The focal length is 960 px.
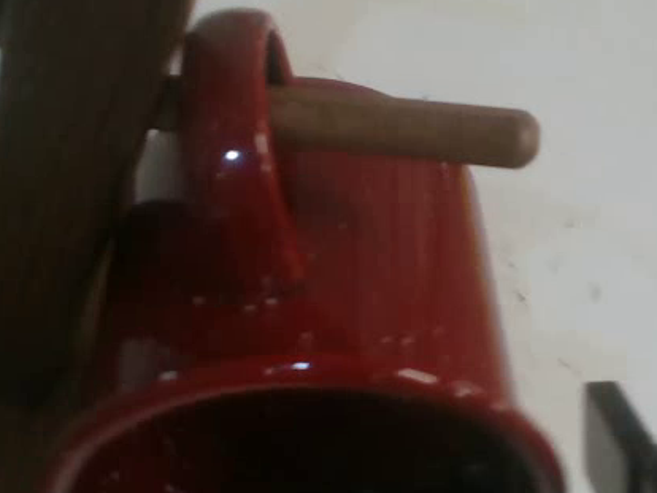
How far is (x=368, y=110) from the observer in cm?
15.1

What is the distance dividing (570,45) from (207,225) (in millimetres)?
344

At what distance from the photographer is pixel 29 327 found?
21.2 centimetres

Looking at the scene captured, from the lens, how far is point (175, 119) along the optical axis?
0.15m

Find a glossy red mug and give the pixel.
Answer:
(341, 376)

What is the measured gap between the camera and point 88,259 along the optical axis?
0.19 meters

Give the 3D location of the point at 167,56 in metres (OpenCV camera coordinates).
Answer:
(-0.024, -0.028, 0.147)

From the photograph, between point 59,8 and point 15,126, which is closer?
point 59,8

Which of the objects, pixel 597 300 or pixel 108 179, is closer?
pixel 108 179

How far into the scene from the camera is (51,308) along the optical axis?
0.20 m

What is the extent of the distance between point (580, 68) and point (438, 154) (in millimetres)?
316

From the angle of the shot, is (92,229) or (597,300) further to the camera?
(597,300)

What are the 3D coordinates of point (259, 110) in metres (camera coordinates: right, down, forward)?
(-0.010, -0.020, 0.144)

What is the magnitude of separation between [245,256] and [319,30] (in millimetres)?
258

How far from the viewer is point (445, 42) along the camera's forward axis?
0.41 metres

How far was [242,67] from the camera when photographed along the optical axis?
151mm

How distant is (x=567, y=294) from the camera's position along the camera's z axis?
36.7cm
